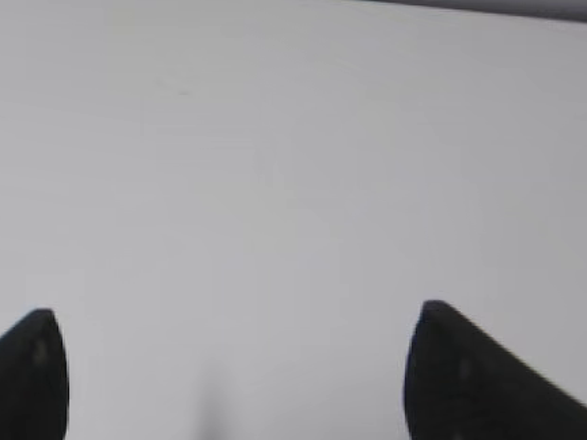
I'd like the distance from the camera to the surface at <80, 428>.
19.7 cm
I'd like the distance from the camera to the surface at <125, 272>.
21.9 cm
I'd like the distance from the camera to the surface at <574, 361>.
23.0 cm
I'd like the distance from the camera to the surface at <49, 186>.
22.8 cm
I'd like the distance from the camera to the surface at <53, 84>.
24.7 cm
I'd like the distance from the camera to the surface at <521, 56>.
28.4 cm
